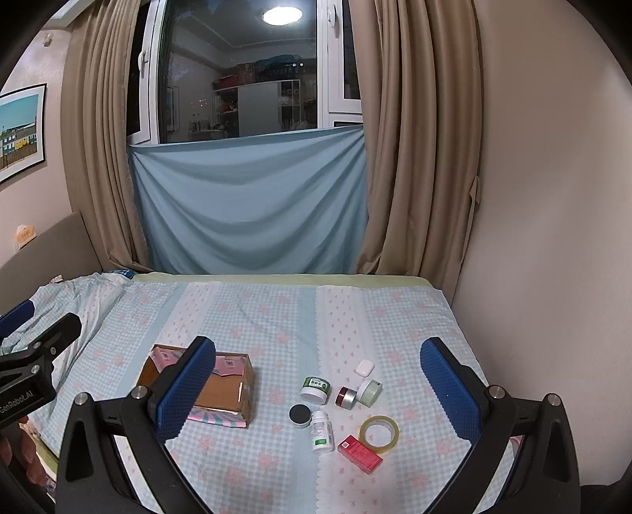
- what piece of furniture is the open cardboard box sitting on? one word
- Bed
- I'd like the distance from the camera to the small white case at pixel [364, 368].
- Roughly 23.4 inches
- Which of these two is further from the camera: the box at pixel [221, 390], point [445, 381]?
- The box at pixel [221, 390]
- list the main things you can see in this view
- A bed with an open box, small containers, a tape roll and a red packet on it, plus curtains, a window, a framed picture and gripper arms.
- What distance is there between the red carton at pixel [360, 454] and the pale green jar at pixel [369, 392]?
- Roughly 5.9 inches
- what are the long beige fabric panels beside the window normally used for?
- Blocking light and giving privacy
